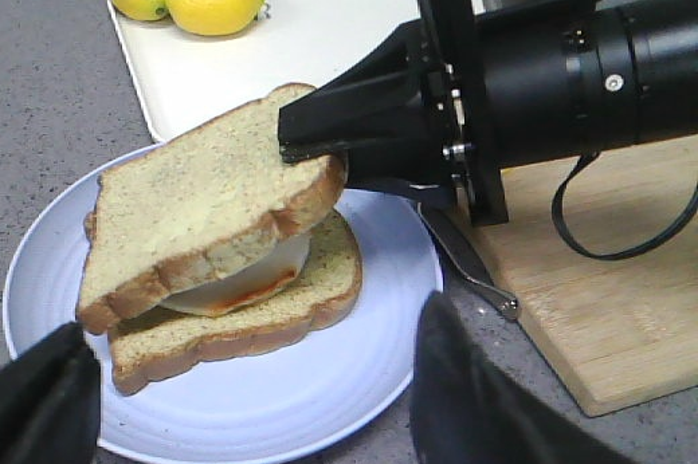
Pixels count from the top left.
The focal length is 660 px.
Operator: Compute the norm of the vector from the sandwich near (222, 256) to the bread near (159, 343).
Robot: It's about 5.9 centimetres.
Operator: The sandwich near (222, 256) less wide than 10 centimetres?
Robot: no
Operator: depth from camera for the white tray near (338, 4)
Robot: About 61.0 centimetres from the camera.
